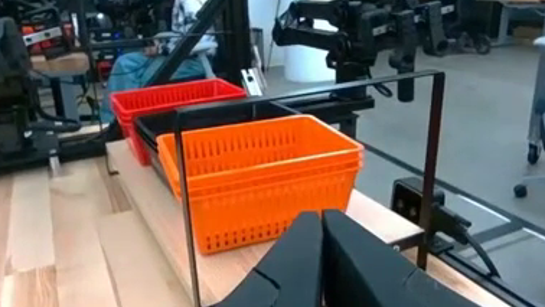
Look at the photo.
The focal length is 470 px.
Operator: How far off is the spot at pixel (232, 42) from whoever took this picture in cm?
Robot: About 77.8 cm.
Operator: which is deeper the spot at pixel (343, 250) or the spot at pixel (253, 261)
Robot: The spot at pixel (253, 261) sits farther back.
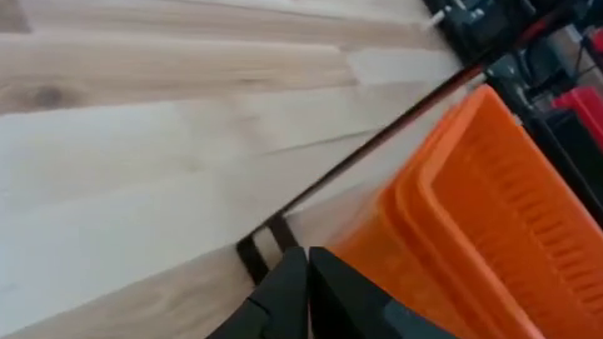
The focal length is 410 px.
Operator: How far off is the spot at pixel (61, 35) from whoever took this picture in cm?
Robot: About 20.2 cm.
Operator: which is deeper the spot at pixel (429, 56) or the spot at pixel (205, 177)
Robot: The spot at pixel (429, 56) sits farther back.
